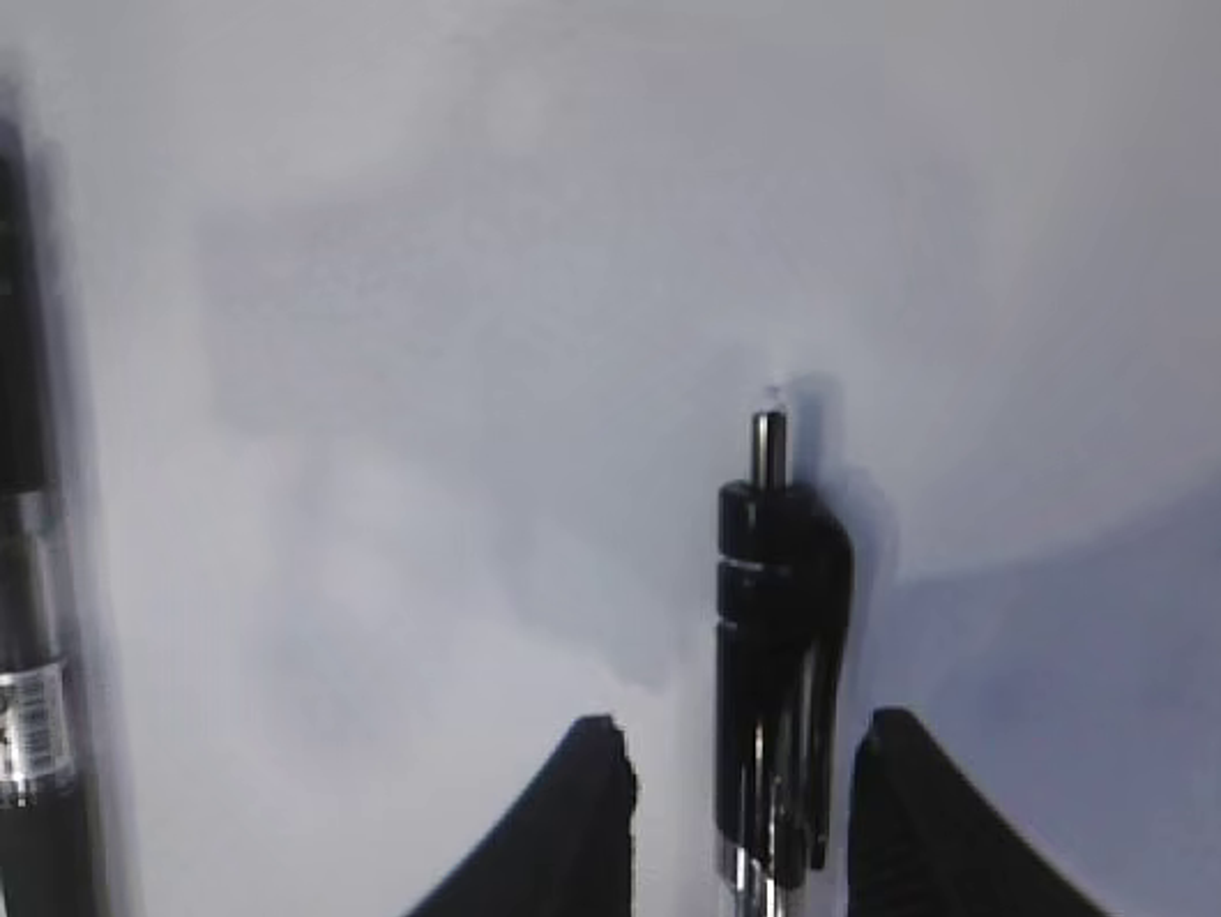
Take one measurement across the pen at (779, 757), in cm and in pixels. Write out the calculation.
True size ≈ 1.4 cm
Endpoints: (717, 756), (829, 758)
Apparent size = √((829 - 717)² + (758 - 756)²) = 112 px
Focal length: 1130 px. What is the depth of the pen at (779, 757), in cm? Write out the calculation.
Depth = focal length × true size / apparent size = 1130 × 1.4 / 112 = 14.1 cm
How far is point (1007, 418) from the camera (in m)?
0.13
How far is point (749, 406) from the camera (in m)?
0.13
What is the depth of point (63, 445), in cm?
15.3
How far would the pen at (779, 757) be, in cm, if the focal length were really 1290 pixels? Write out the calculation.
Depth = focal length × true size / apparent size = 1290 × 1.4 / 112 = 16.1 cm
